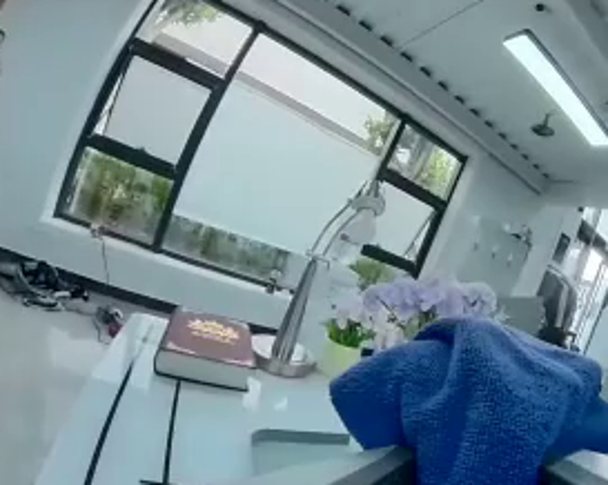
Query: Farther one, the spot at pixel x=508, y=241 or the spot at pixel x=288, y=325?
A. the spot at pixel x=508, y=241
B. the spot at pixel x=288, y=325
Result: A. the spot at pixel x=508, y=241
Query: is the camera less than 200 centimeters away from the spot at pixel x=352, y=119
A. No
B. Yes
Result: A. No
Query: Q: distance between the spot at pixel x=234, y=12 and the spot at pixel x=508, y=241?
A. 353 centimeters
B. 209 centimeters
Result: A. 353 centimeters
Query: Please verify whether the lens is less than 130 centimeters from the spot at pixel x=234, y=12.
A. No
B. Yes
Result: A. No
